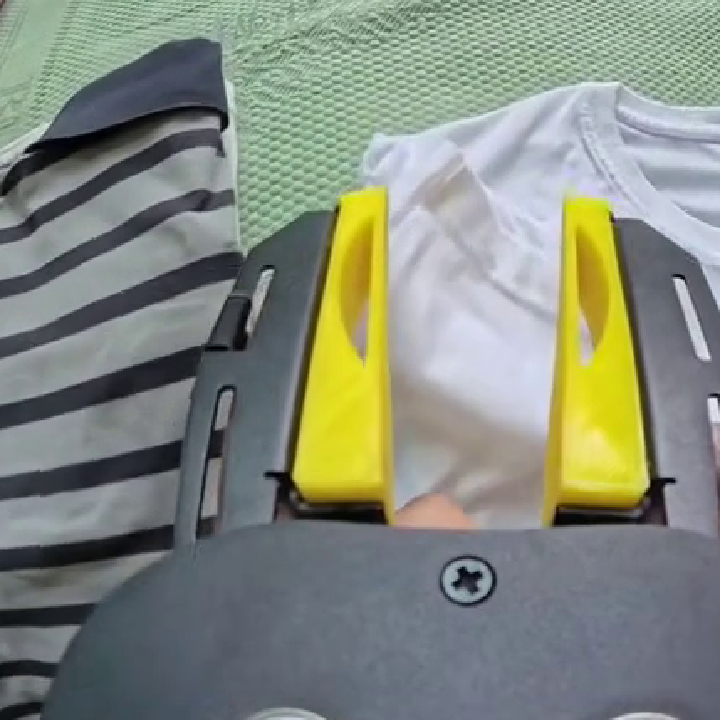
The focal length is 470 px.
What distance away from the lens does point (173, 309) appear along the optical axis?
20.7cm

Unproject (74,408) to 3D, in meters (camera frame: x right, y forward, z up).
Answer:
(-0.139, 0.217, -0.031)

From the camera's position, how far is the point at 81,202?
23.2 cm

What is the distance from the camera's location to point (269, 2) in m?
0.27

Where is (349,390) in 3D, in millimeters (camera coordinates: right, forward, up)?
(-2, 80, -5)

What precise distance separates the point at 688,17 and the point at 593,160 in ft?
0.59

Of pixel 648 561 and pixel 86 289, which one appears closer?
pixel 648 561

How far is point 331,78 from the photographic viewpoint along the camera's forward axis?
0.830 feet

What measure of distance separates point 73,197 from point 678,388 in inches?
11.28

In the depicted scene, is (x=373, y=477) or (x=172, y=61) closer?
(x=373, y=477)

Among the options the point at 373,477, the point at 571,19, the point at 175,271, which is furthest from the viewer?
the point at 571,19

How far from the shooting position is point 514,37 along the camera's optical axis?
243 millimetres

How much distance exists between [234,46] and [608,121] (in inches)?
10.08

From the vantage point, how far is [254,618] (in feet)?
0.18

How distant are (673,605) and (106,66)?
0.41 meters

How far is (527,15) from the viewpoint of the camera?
0.24m

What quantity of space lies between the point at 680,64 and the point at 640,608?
34.8cm

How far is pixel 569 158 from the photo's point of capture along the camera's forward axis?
0.23m

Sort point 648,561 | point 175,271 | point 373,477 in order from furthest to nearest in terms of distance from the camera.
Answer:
point 175,271
point 373,477
point 648,561

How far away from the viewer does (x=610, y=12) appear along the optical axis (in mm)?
239

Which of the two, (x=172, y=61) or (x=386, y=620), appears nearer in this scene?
(x=386, y=620)

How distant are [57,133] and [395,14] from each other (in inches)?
8.94

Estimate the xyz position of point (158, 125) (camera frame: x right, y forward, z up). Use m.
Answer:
(-0.110, 0.216, 0.111)
